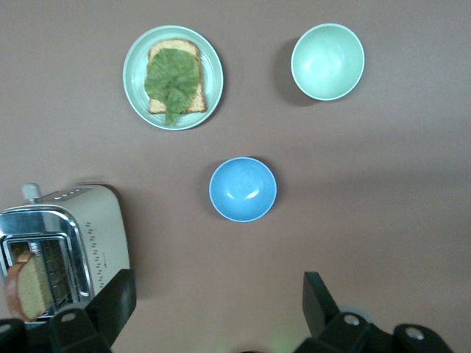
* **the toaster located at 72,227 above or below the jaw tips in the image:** Above.
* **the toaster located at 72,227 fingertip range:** 40.6 cm.
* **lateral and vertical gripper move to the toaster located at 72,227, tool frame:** Left: 26.6 cm, then down: 4.5 cm.
